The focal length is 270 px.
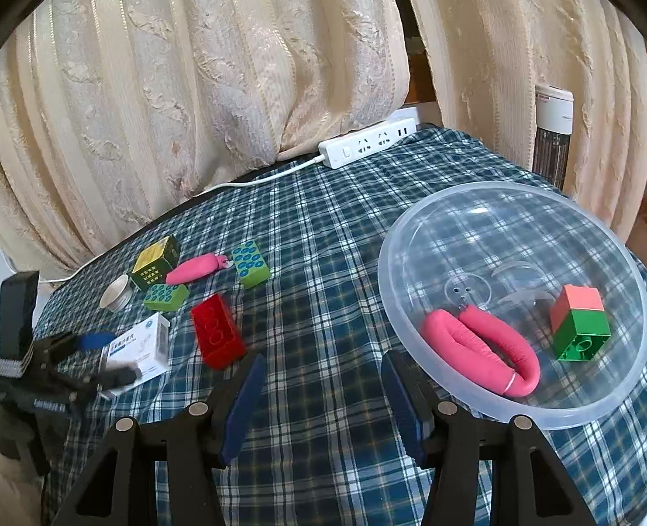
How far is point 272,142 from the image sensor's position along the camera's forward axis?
17.26 inches

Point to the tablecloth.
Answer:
(323, 249)

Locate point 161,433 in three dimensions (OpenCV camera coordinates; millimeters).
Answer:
(-51, 51, 59)

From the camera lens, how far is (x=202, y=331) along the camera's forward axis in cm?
20.2

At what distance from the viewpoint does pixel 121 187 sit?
45.6cm

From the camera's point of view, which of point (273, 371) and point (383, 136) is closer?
point (273, 371)

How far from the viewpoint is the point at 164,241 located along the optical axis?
1.117ft

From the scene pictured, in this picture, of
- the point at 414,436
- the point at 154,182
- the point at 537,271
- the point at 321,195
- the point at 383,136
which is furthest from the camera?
the point at 154,182

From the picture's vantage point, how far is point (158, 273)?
0.317 meters

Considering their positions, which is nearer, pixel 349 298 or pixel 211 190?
pixel 349 298

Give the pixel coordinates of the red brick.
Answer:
[216, 330]

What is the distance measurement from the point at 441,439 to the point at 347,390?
0.328 feet

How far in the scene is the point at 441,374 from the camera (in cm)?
11.3

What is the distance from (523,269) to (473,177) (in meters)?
0.172

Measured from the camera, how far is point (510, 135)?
0.400 m

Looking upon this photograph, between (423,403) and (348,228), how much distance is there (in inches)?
8.77

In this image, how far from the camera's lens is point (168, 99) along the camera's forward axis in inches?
14.76

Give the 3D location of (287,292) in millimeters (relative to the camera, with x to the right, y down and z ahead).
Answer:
(-32, 26, 235)

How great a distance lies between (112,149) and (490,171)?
2.221 ft
